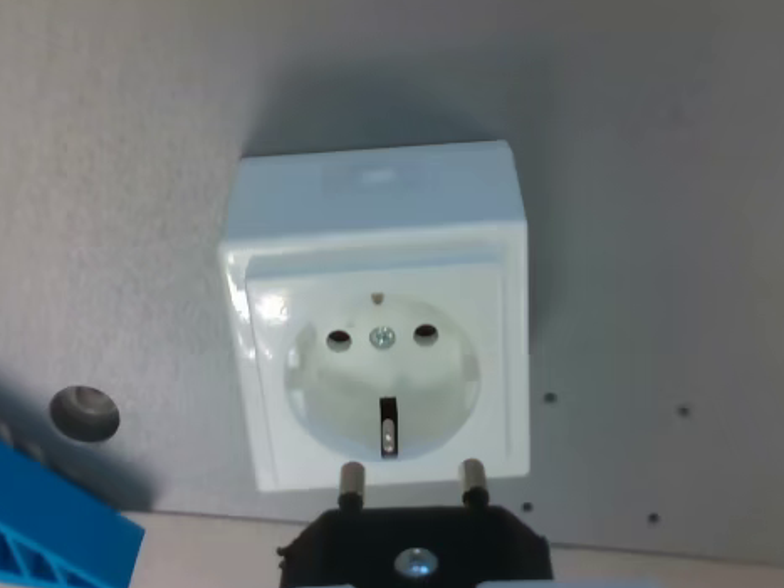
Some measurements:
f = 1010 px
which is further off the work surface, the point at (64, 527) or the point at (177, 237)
point at (64, 527)
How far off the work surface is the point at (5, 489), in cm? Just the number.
2.3
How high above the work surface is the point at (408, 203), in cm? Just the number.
3.3
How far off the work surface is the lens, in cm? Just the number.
22.7
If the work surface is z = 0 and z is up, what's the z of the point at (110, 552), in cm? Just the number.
2.2
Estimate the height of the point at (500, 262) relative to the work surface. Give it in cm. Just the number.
4.8
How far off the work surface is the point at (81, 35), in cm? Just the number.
0.0
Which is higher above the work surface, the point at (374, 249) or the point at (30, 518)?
point at (374, 249)
